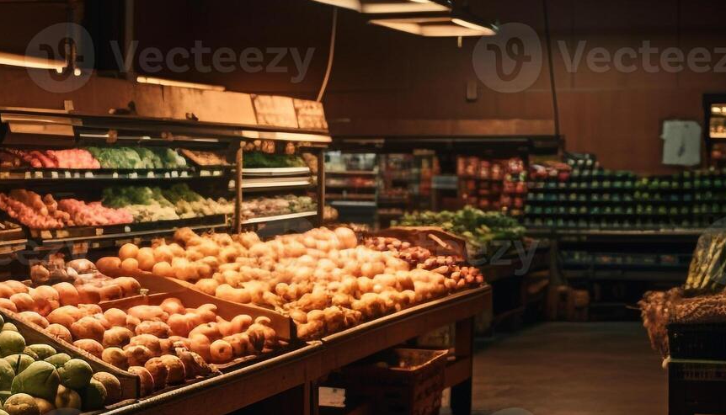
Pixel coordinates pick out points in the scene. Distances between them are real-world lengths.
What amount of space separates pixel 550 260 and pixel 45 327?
1093 centimetres

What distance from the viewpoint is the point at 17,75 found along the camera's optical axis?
7083mm

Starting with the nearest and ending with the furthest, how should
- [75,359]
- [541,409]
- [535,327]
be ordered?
[75,359] < [541,409] < [535,327]

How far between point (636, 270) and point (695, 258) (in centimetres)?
750

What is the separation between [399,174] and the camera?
1673 cm

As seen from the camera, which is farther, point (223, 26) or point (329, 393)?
point (223, 26)

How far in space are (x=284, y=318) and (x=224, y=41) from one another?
39.5 ft

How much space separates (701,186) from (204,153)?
24.9ft

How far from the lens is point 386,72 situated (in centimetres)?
1776

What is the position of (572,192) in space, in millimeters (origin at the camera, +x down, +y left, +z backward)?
(-167, -2397, -15893)

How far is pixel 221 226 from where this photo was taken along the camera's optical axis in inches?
380

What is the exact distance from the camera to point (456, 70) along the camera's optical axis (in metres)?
17.5

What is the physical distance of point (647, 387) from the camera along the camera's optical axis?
10565mm

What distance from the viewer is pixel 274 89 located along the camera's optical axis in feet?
58.3

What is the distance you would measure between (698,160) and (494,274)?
16.0 feet

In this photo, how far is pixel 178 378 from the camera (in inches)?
201

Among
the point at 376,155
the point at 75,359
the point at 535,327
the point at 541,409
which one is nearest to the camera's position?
the point at 75,359

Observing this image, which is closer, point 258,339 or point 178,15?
point 258,339

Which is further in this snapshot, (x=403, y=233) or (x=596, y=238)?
(x=596, y=238)

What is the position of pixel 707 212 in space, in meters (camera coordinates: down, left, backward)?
(0.07, -3.83, -15.53)

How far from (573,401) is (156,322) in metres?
4.92

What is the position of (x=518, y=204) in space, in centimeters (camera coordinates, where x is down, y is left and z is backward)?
(-3, -184, -1632)

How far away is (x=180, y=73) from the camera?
57.9 feet
